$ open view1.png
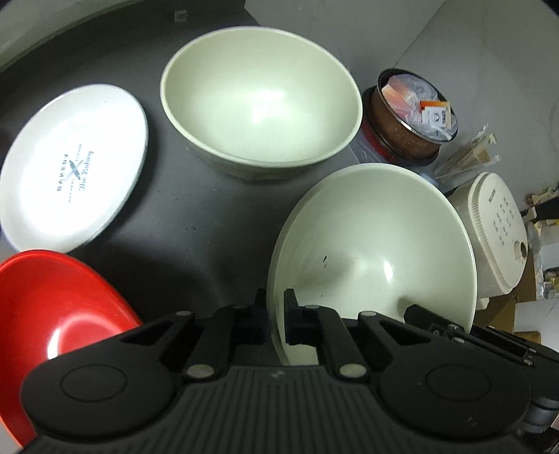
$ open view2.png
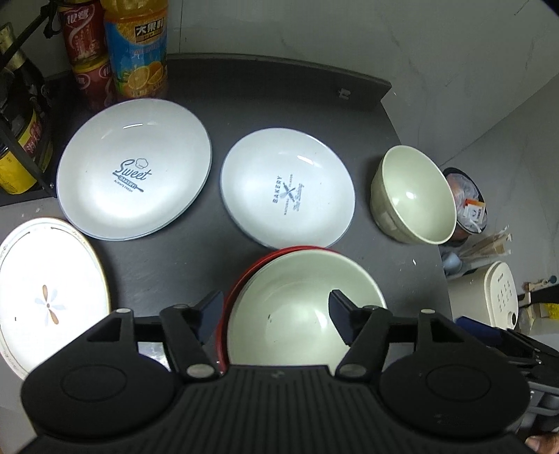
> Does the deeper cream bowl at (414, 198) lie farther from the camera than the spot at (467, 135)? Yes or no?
No
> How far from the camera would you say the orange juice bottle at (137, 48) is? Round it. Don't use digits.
Twenty-one centimetres
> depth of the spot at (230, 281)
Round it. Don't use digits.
Twenty-nine centimetres
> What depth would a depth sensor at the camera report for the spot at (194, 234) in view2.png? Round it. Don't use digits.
Thirty centimetres
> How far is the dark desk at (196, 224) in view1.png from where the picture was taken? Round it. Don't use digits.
Twenty-one centimetres
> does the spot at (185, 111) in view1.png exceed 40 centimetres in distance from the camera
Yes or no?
No
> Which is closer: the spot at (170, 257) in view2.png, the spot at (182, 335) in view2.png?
The spot at (182, 335) in view2.png
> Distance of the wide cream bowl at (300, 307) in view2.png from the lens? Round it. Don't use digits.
Twenty-eight centimetres
